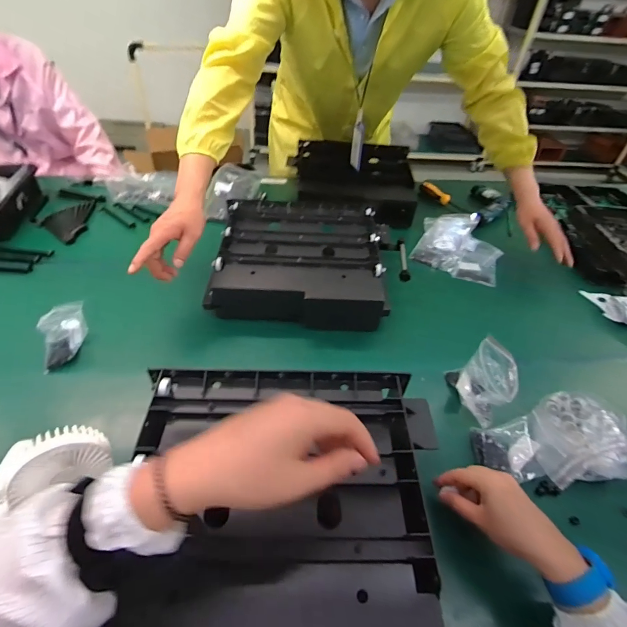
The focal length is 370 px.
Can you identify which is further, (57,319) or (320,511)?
(57,319)

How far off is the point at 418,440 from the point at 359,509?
0.14 m

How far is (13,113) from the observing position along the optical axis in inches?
50.15

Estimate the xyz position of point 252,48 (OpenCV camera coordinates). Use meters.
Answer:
(-0.119, -0.520, 0.719)

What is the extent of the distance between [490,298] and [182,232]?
0.67 m

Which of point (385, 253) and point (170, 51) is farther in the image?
point (170, 51)

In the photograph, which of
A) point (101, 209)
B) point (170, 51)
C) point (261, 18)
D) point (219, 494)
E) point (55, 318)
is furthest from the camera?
point (170, 51)

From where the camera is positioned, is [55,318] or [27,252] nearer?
[55,318]

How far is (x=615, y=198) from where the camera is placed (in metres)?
1.14

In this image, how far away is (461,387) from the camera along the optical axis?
23.14 inches

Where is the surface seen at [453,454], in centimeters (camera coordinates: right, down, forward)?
(21.3, 21.6, 56.0)

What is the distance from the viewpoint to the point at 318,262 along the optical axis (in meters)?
0.74

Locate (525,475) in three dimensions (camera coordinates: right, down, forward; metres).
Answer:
(0.281, 0.215, 0.486)

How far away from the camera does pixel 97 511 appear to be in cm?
23.8

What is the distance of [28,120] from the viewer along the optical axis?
51.08 inches

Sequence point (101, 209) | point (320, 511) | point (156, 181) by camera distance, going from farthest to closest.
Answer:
point (156, 181) → point (101, 209) → point (320, 511)

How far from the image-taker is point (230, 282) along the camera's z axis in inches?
27.52

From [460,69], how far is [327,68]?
1.019ft

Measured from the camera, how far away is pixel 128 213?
1056 millimetres

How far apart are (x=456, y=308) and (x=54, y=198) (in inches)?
46.87

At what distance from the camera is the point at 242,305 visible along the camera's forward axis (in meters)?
0.71

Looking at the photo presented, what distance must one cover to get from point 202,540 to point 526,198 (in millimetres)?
959

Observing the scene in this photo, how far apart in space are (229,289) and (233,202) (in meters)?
0.28
